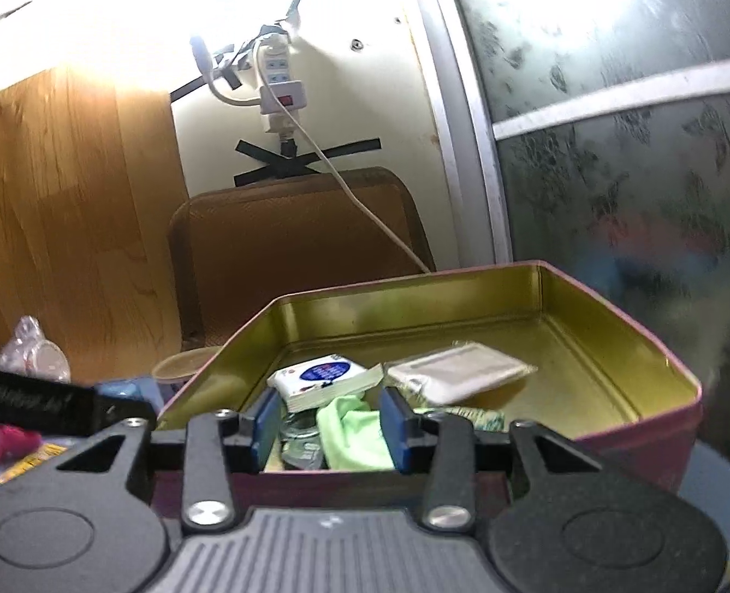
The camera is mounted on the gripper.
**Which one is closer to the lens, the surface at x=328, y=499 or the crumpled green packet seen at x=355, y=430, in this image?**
the surface at x=328, y=499

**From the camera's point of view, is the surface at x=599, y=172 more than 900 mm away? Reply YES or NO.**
NO

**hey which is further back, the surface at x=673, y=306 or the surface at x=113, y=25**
the surface at x=113, y=25

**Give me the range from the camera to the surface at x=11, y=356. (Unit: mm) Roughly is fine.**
461 mm

